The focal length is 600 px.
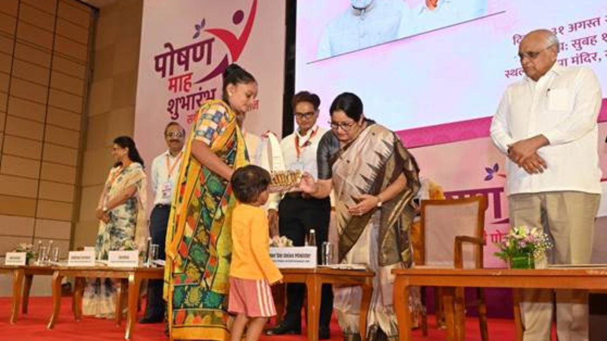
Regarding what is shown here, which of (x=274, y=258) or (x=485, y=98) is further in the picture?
(x=485, y=98)

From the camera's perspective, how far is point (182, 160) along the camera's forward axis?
2.42 metres

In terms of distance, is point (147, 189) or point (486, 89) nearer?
point (486, 89)

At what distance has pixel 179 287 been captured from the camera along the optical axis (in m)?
2.41

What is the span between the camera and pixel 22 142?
777 centimetres

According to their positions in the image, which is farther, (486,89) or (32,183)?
(32,183)

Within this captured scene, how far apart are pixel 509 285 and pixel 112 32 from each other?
304 inches

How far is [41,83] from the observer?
804cm

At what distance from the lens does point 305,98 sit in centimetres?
328

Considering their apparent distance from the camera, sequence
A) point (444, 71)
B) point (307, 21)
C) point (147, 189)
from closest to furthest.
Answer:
point (444, 71)
point (307, 21)
point (147, 189)

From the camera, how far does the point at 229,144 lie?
2.45 m

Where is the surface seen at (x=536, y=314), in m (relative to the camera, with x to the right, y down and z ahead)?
(0.89, 0.55, 2.29)

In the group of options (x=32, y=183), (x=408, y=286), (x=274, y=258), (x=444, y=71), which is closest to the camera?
(x=408, y=286)

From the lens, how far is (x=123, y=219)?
4320 millimetres

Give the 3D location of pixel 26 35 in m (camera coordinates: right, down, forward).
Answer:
(-3.66, -1.79, 7.89)

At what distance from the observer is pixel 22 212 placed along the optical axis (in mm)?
7754

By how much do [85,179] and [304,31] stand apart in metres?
4.60

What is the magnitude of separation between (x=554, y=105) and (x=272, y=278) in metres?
1.32

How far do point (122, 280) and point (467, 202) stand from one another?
2.14 meters

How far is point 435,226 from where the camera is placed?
3.61 m

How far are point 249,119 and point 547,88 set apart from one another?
362cm

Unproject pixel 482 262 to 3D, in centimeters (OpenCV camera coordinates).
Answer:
(98, 50, 327)

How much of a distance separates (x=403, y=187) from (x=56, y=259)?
2982mm
